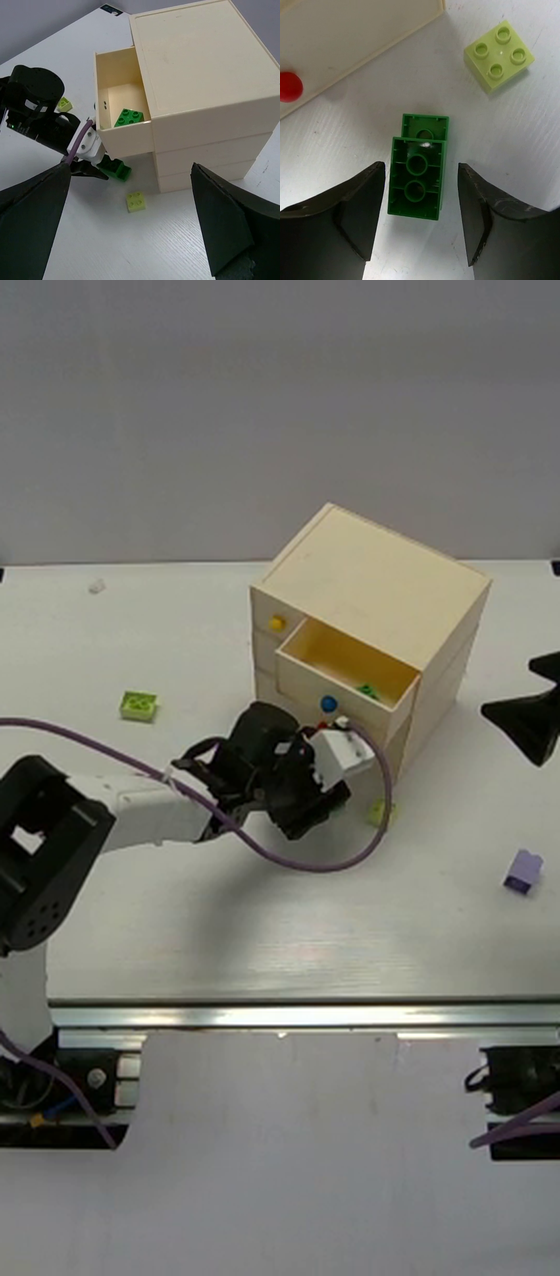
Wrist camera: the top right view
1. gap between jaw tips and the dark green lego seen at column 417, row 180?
14 mm
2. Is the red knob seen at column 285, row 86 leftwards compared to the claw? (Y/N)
Y
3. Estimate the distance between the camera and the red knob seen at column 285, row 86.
136 mm
